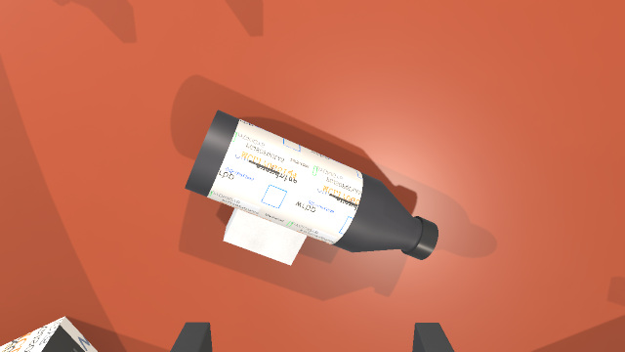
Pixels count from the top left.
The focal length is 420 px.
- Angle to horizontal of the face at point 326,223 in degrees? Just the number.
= 10
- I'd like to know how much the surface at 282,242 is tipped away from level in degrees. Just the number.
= 0
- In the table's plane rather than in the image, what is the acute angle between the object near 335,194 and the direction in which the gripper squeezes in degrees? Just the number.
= 26
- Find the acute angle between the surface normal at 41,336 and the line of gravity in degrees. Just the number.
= 90
